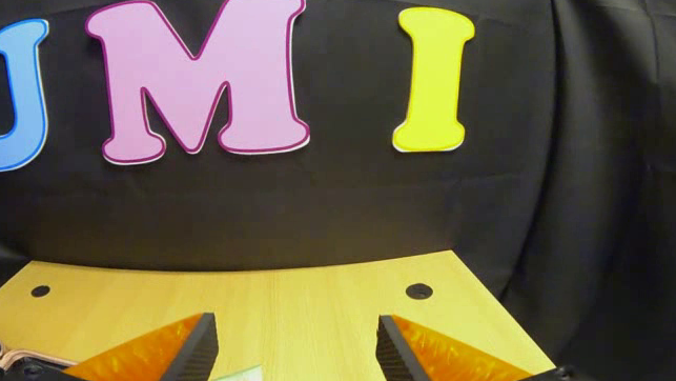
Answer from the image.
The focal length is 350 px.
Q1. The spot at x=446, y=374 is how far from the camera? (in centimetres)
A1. 9.3 cm

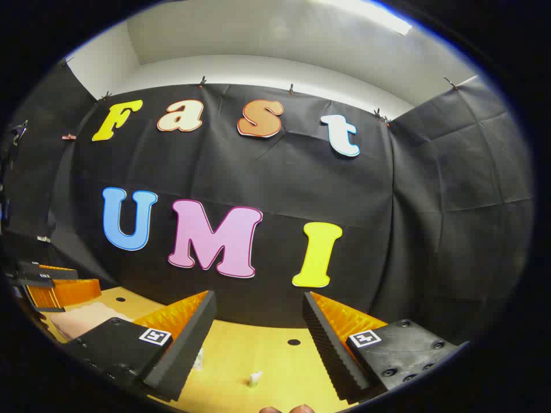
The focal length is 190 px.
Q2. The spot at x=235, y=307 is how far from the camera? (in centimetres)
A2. 65.8 cm

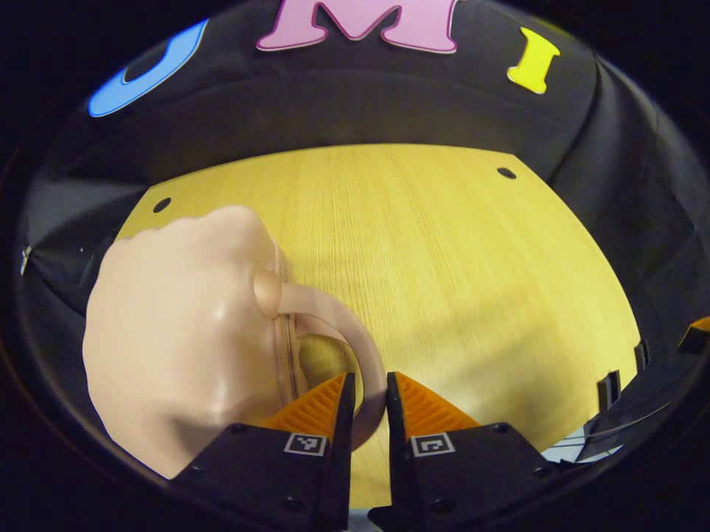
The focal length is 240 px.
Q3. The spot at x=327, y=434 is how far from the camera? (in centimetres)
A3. 6.6 cm

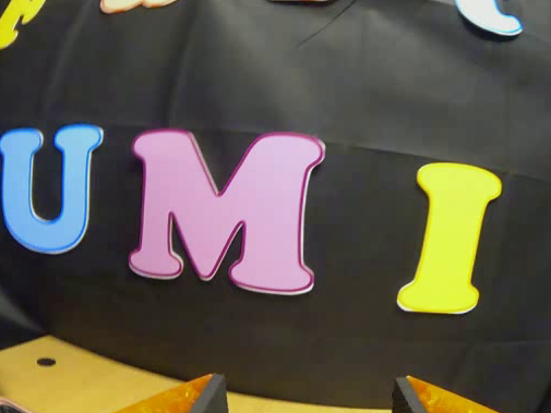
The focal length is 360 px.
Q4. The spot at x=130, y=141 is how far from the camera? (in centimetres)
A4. 66.2 cm

